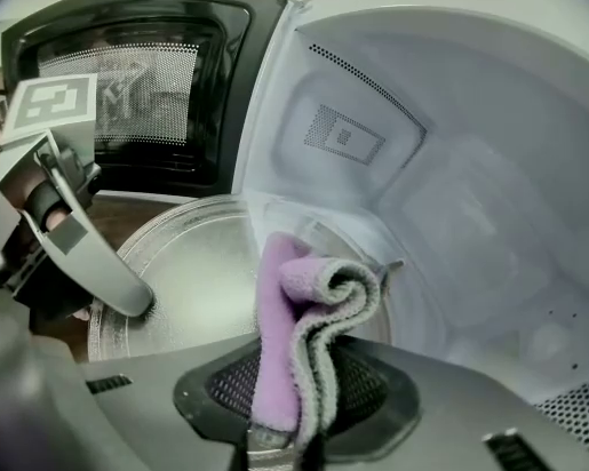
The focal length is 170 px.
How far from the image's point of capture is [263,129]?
0.552ft

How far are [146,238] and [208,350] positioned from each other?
12.2 cm

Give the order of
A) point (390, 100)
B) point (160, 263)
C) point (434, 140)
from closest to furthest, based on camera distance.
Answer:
point (160, 263) → point (390, 100) → point (434, 140)

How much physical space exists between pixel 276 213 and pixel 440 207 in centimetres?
25.8

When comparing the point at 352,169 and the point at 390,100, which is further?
the point at 352,169

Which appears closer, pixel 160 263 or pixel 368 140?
pixel 160 263

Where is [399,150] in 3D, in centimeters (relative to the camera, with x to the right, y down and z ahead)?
(17.5, -14.7, 25.1)

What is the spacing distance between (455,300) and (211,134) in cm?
39.4

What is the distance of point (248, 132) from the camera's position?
17.0 cm

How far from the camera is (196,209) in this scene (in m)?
0.164

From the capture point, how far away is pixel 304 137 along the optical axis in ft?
0.695

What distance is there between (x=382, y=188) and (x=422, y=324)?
0.788ft

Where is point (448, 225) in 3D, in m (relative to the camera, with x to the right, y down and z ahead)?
(0.240, -0.020, 0.215)

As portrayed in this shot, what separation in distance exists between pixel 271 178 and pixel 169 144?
0.130 meters

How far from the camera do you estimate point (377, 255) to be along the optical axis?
22.7 centimetres

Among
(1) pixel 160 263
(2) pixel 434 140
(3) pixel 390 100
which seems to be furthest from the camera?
(2) pixel 434 140

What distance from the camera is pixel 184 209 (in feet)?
0.513

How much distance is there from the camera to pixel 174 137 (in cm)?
16.5

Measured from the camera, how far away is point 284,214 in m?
0.208

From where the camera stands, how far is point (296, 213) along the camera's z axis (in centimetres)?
21.9

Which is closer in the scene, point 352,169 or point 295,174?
point 295,174

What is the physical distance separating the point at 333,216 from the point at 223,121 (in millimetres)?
182

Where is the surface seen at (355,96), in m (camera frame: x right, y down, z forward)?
(0.069, -0.166, 0.171)
